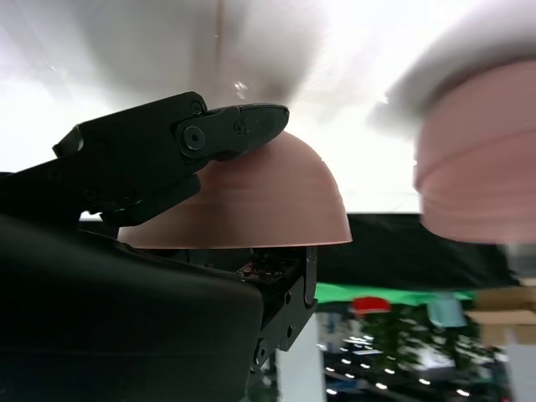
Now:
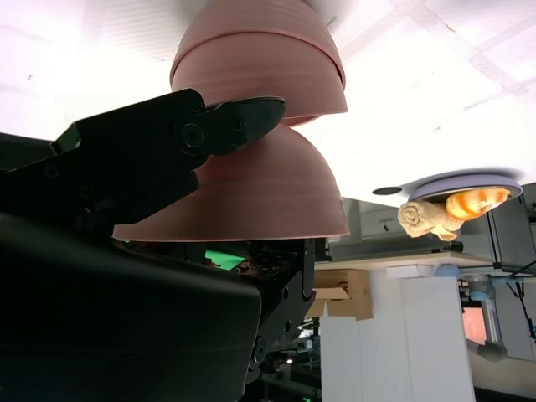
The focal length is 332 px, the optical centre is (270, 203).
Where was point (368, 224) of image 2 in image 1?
out of view
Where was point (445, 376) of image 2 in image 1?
out of view
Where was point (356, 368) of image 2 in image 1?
out of view
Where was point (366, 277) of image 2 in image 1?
out of view
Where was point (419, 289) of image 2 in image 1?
out of view
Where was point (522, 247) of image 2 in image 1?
out of view
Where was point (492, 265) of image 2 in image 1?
out of view
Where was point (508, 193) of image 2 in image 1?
out of view
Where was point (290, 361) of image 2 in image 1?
[465, 393]
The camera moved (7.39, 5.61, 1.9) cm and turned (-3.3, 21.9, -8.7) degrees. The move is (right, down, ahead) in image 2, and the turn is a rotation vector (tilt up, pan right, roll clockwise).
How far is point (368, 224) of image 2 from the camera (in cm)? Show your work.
Same point in image 1: out of view, so can't triangulate
Depth ≈ 188.3 cm
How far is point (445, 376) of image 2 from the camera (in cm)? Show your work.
Same point in image 1: out of view, so can't triangulate
Depth ≈ 178.8 cm
